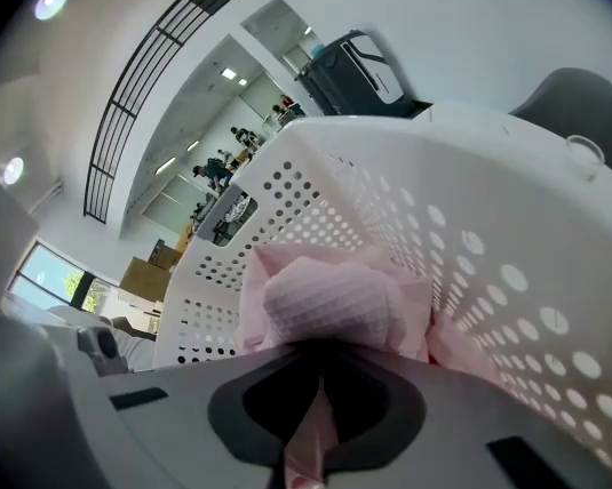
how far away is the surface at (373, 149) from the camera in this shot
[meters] Approximately 0.063 m.
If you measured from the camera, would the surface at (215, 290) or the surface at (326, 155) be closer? The surface at (326, 155) is closest.
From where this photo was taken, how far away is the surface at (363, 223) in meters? About 0.216 m.
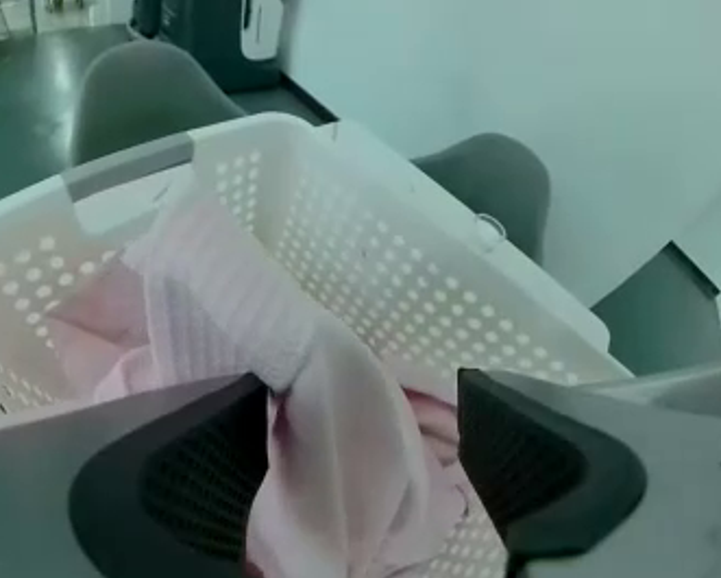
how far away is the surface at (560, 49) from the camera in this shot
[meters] Approximately 0.889 m.
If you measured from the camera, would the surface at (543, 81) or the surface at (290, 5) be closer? The surface at (543, 81) is closest.
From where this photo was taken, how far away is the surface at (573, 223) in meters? About 1.245 m.
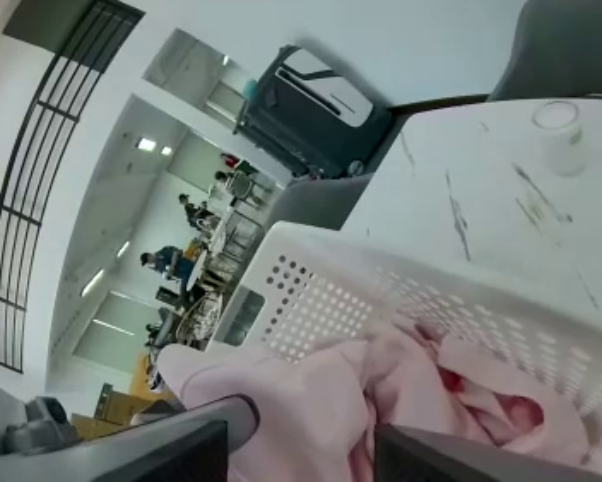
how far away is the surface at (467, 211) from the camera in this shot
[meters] Approximately 0.352 m.
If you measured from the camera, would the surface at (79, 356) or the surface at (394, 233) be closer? The surface at (394, 233) is closest.
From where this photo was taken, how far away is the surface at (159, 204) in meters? About 4.672 m.
